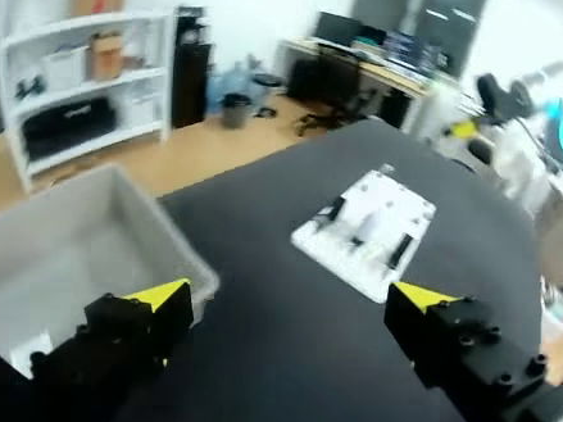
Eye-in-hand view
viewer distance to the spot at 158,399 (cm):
18.9
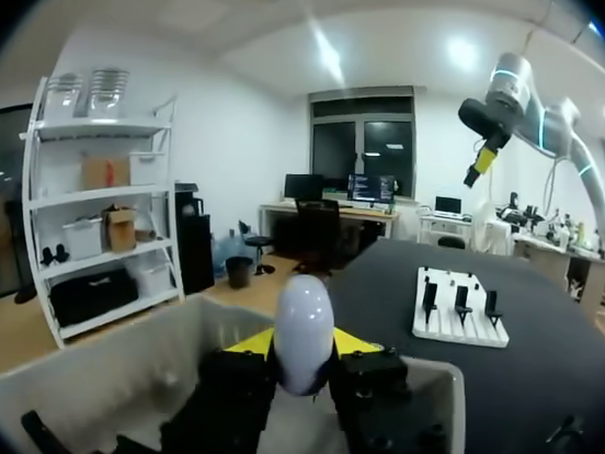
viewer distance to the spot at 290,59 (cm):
218.6
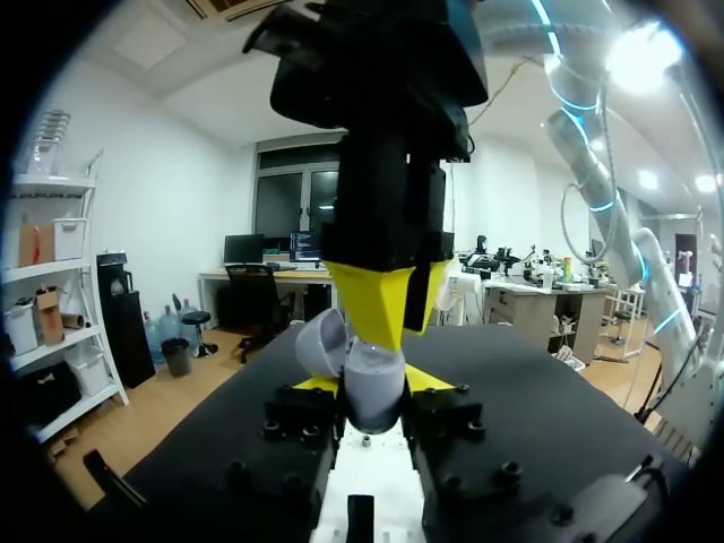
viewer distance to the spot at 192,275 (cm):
210.3
